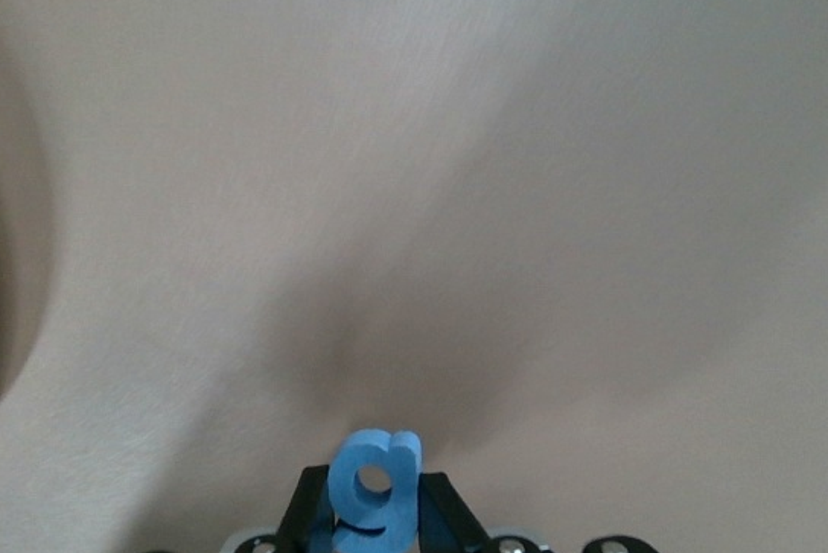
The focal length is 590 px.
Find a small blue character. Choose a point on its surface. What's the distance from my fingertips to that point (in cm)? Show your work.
Where the fingertips would meet: at (378, 499), depth ≈ 16.4 cm
Small blue character: at (375, 497), depth ≈ 15.3 cm
Forward = object depth − fingertip depth = 15.3 − 16.4 = -1.1 cm
Right of the fingertips ≈ 0.0 cm
Down from the fingertips ≈ -0.4 cm
Total distance = √(forward² + right² + down²) = √((-1.1)² + 0.0² + (-0.4)²) = 1.2 cm
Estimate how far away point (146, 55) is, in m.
0.158
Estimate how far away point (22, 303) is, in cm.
16.8
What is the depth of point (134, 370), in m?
0.173
